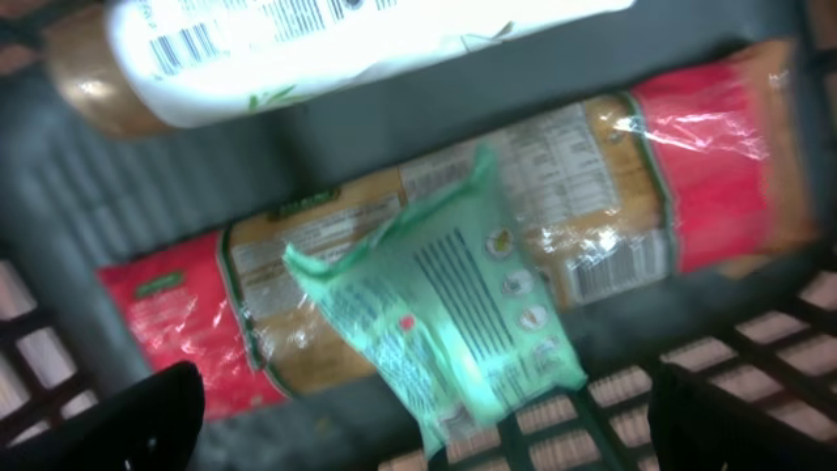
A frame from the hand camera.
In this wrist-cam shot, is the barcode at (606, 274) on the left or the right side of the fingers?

I'd say right.

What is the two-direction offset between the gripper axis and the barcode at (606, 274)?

Shift 0.082 m to the right and 0.024 m down.

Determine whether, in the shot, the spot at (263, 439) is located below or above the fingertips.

The spot at (263, 439) appears below the fingertips in the shot.

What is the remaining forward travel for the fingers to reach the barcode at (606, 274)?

Roughly 0.089 m ahead of the tips.

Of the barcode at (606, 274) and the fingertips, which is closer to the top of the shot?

The barcode at (606, 274) is closer to the top edge than the fingertips.

